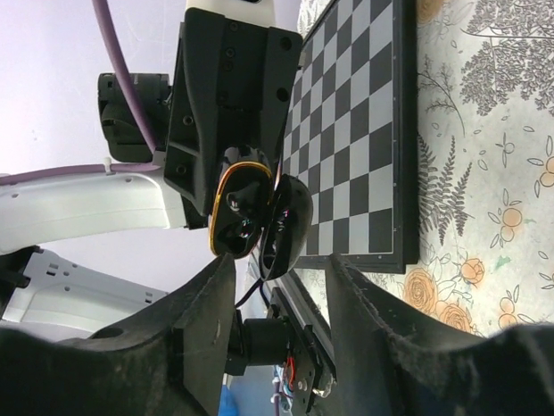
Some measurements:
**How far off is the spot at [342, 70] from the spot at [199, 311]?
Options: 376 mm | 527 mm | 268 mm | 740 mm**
376 mm

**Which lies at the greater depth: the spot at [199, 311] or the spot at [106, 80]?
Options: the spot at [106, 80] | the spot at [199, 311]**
the spot at [106, 80]

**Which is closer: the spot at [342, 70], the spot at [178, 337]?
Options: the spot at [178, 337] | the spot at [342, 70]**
the spot at [178, 337]

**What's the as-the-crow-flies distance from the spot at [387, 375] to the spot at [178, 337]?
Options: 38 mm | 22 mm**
38 mm

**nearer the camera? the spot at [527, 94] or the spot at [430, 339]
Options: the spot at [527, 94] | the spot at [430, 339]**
the spot at [430, 339]

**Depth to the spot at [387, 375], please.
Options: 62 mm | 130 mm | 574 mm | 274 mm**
62 mm

